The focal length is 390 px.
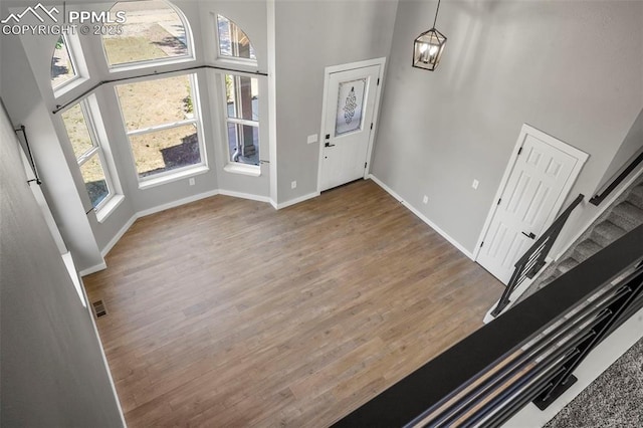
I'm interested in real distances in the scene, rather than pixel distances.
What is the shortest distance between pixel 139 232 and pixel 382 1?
4.67m

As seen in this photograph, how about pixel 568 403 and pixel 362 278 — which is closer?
pixel 568 403

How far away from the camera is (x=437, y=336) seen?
451 centimetres

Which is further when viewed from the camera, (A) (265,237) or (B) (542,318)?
(A) (265,237)

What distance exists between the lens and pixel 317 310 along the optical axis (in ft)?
15.4

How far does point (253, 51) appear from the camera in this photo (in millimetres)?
5176

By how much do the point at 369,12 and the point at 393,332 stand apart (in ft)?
13.7

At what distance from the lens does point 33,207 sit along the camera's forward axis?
231 cm

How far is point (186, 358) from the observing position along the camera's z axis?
13.5 feet

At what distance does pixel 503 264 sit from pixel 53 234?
5.32m

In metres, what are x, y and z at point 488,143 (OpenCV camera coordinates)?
(2.07, -0.88, 4.86)

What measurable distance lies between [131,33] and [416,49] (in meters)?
3.34

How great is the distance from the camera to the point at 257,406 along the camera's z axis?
3.77 m

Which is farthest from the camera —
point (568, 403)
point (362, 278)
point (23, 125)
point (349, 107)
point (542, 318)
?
point (349, 107)

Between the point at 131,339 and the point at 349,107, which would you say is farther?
the point at 349,107

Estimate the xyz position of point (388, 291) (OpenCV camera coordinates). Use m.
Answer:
(0.85, 0.99, 5.00)

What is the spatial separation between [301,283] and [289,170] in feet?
6.09

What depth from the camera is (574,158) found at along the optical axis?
4.02 metres

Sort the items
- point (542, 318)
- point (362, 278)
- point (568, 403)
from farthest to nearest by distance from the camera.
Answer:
point (362, 278), point (568, 403), point (542, 318)

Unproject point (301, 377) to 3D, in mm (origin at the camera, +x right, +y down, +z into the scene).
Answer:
(-201, 1674, 4023)

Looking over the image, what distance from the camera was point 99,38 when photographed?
4398 millimetres

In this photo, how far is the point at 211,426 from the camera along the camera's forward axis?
3.59 meters

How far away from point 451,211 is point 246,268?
3006 millimetres
